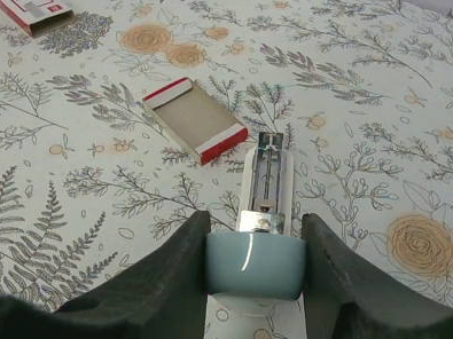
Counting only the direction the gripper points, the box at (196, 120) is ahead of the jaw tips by 13.7 centimeters.
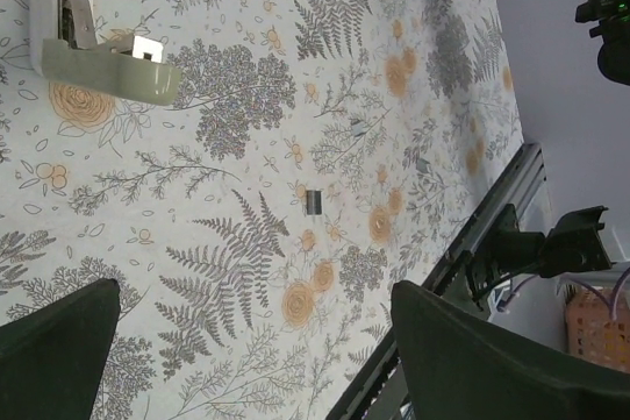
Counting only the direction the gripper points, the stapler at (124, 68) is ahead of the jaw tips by 7.4 centimeters.
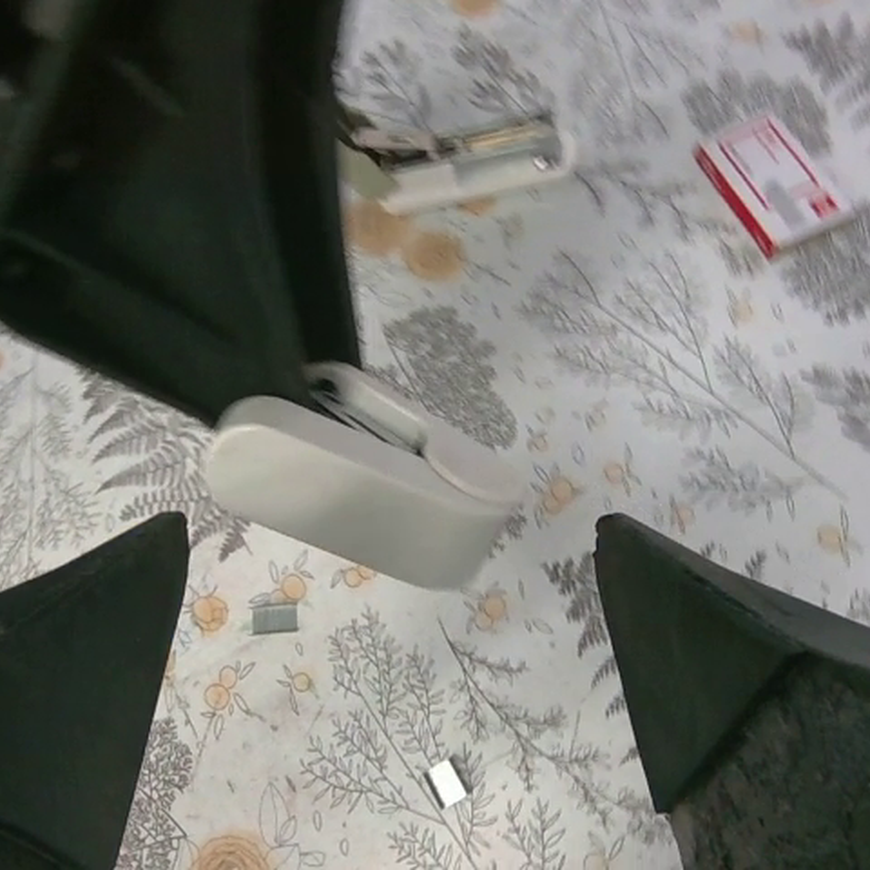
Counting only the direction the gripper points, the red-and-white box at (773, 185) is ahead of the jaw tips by 22.0 centimeters.
